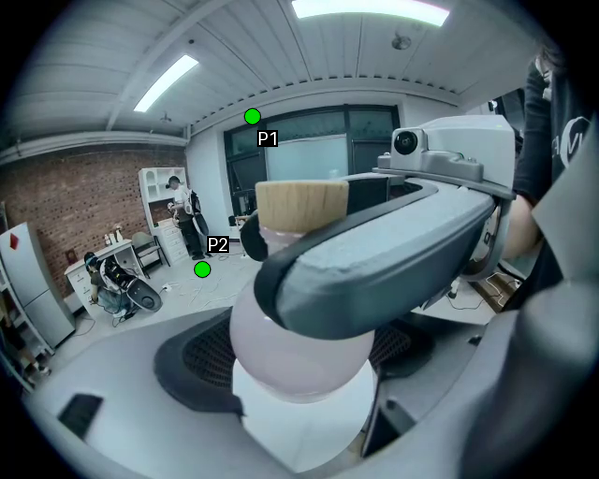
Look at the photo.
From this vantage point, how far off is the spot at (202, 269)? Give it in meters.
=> around 1.97 meters
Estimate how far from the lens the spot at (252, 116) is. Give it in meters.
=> around 2.17 meters
